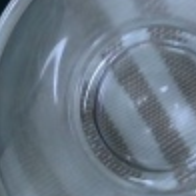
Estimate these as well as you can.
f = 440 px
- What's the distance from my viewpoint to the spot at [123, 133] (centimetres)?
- 16.1 centimetres
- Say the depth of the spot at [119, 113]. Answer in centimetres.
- 16.1 centimetres
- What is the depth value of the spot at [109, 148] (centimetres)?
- 16.1 centimetres
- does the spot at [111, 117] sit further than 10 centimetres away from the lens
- yes
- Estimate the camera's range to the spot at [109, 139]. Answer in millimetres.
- 162 millimetres
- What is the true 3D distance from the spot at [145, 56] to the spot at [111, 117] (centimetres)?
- 2.5 centimetres
